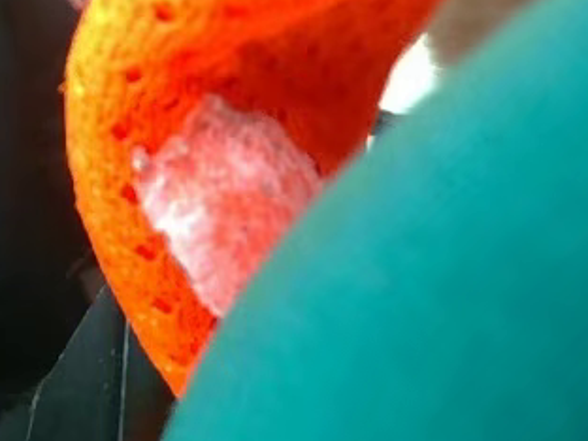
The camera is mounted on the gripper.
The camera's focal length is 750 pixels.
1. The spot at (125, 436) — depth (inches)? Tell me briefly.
Looks like 2.4 inches.
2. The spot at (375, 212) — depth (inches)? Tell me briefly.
Looks like 2.2 inches.
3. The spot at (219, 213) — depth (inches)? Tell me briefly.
Looks like 2.4 inches.
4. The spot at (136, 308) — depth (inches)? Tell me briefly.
Looks like 2.5 inches.
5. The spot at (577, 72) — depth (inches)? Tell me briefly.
Looks like 2.1 inches.
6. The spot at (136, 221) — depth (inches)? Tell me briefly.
Looks like 2.4 inches.
